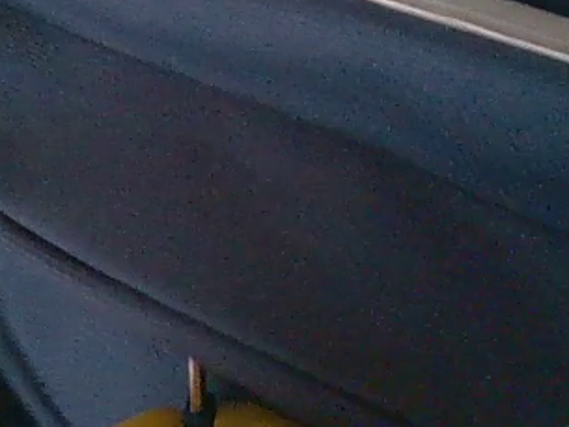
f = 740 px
Operator: Camera distance of the point at (360, 304) in meters? No need to be exact.
Robot: 0.11 m
Operator: What distance separates the point at (310, 77) from the point at (286, 332) in meters? No need to be exact.
Robot: 0.04 m
Operator: Tell me the distance between the camera and the point at (286, 332). Answer in meters. No need to be exact.
Robot: 0.11 m
Operator: The point at (249, 131): more than 0.21 m from the lens or not? (yes/no)
Robot: no
Operator: What's the camera depth reading for the point at (398, 32) in meters? No need to be exact.
Robot: 0.11 m
